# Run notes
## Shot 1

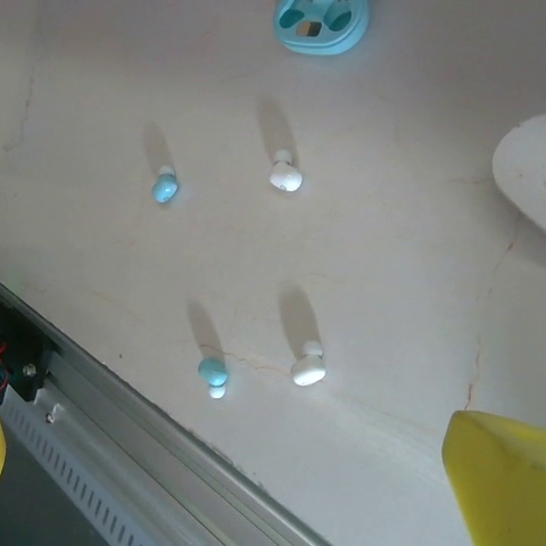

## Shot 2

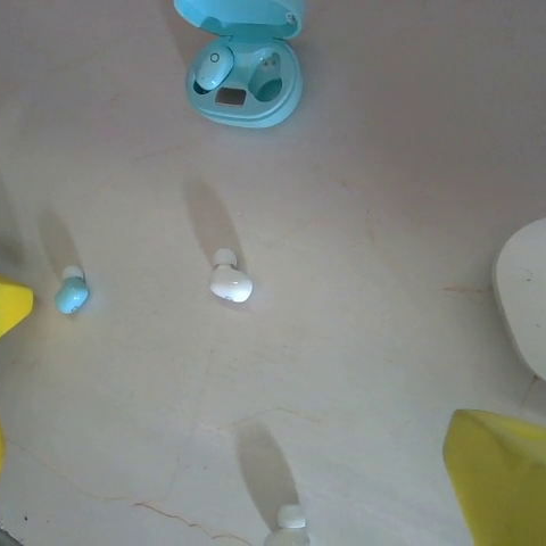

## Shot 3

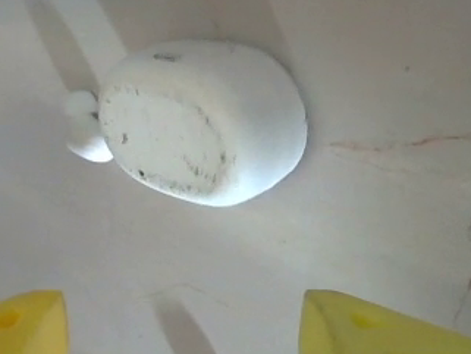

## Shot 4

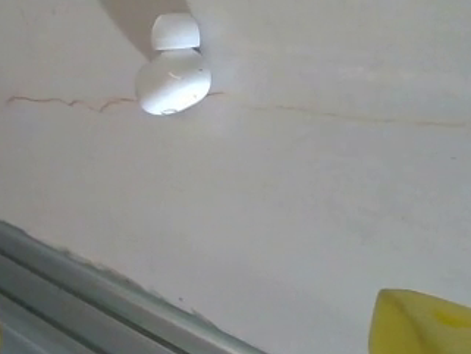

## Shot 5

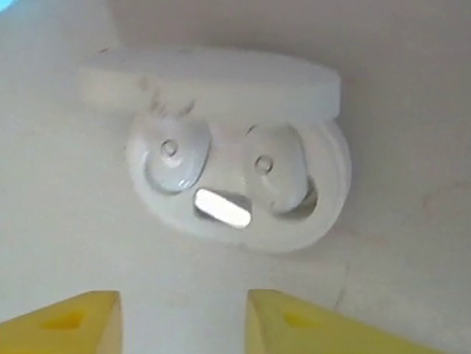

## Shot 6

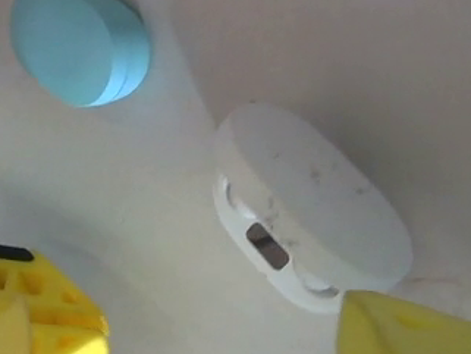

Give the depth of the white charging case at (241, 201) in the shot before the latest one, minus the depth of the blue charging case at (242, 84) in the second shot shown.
-6.2 centimeters
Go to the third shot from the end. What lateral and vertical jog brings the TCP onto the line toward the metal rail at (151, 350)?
Left 1.2 centimeters, down 10.8 centimeters
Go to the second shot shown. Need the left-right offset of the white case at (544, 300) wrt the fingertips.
Right 10.5 centimeters
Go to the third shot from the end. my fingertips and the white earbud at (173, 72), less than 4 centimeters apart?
No
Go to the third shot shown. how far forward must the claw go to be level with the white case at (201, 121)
Roughly 4.9 centimeters
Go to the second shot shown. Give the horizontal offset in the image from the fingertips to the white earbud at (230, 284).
Right 0.4 centimeters
